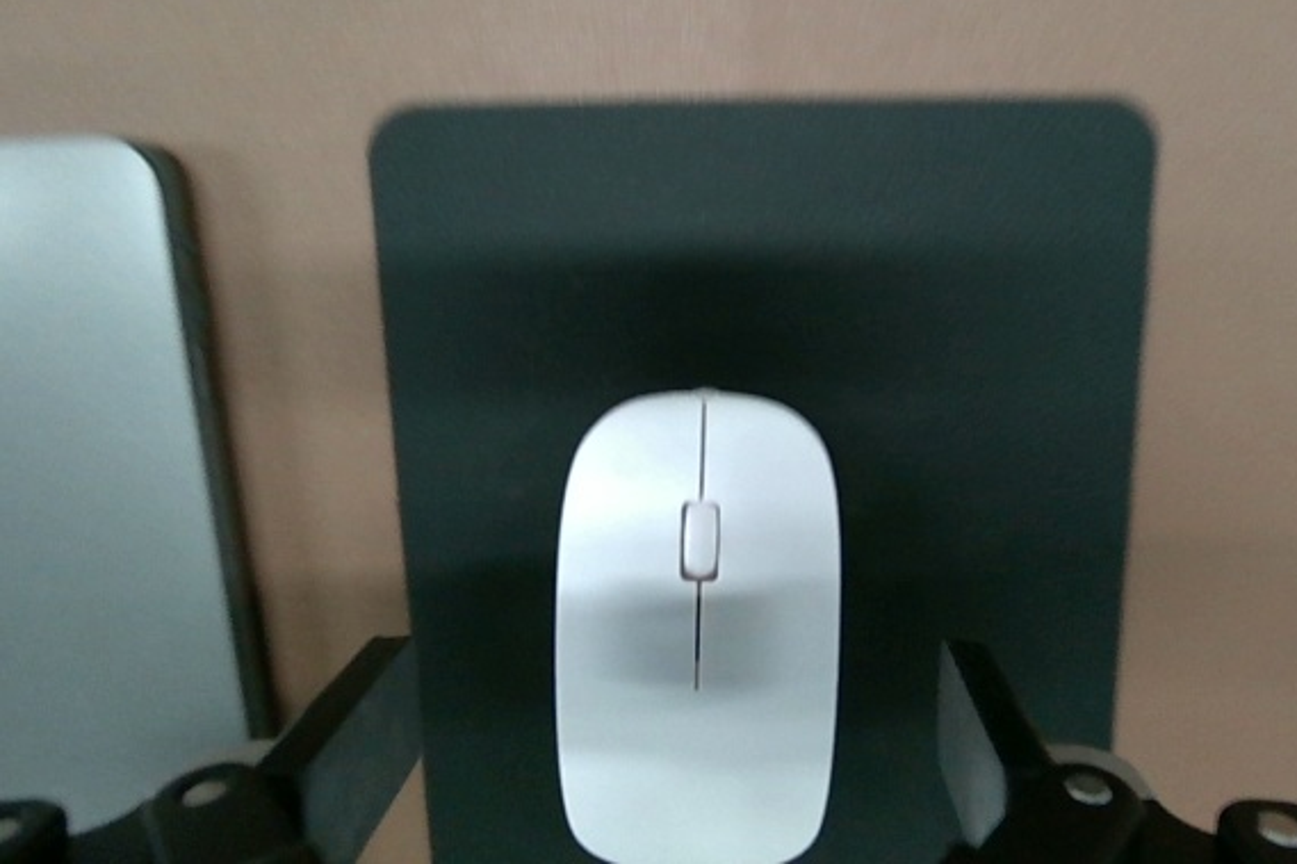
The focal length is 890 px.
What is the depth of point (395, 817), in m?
0.21
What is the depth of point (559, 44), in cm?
17.6
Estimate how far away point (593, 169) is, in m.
0.18
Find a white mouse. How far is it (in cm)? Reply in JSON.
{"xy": [700, 532], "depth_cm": 18.8}
